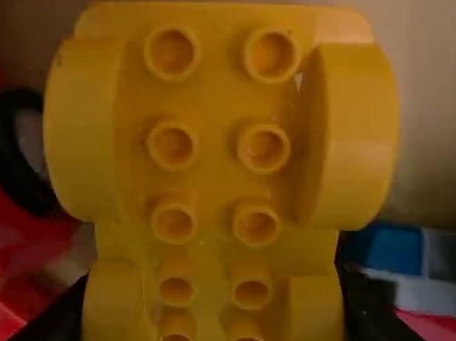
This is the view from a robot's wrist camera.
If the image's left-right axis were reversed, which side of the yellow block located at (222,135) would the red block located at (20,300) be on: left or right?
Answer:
Right.
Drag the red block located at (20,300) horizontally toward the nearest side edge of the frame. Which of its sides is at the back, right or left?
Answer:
Right.
